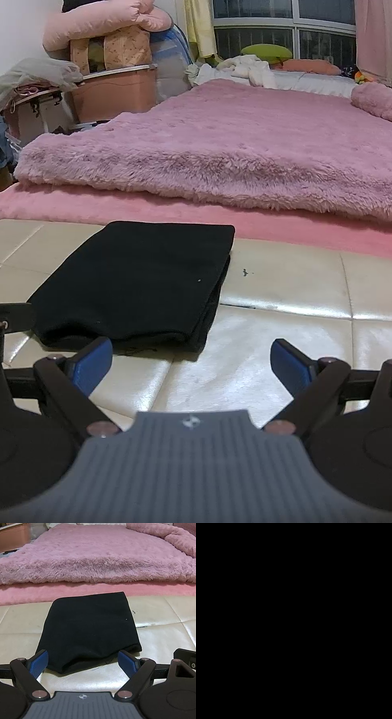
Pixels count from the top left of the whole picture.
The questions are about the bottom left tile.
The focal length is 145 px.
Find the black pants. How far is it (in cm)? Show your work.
Pixel: (89, 629)
Endpoints: (38, 643), (133, 617)
Size in the image = sqrt((133 - 38)^2 + (643 - 617)^2) = 98 px
True size: about 24.6 cm
Distance from the camera = focal length * true size / size in the image = 145 * 24.6 / 98 = 36.4 cm
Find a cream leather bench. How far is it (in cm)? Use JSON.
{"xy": [179, 628], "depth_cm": 36.4}
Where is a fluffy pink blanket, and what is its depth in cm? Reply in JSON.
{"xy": [97, 557], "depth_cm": 52.0}
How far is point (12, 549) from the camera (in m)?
1.604
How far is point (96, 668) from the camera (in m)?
0.301
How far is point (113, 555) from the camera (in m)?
0.534
